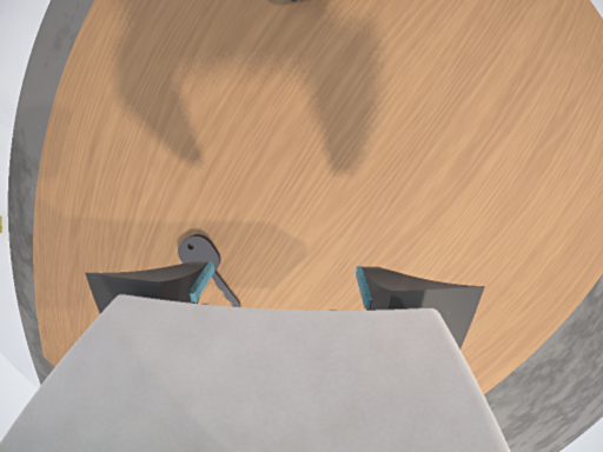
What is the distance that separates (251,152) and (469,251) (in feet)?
0.435

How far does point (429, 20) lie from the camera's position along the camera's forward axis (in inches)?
4.06

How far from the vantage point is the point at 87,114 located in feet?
0.430

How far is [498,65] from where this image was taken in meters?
0.106

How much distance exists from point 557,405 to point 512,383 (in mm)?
170

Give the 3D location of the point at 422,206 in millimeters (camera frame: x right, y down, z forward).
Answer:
(62, -10, 139)

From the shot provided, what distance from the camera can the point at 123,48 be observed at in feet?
0.381

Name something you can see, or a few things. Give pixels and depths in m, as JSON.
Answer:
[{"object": "key", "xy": [206, 253], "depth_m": 0.155}]

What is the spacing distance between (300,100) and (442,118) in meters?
0.069

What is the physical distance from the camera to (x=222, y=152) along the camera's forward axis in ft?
0.447

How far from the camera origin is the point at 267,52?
116 mm

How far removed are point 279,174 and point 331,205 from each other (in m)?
0.030

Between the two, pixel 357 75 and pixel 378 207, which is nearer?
pixel 357 75

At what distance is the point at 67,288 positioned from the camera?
0.187m

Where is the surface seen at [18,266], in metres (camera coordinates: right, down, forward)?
(-0.292, 0.042, 0.189)

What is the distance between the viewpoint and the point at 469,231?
141mm

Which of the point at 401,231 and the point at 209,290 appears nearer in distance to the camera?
the point at 401,231
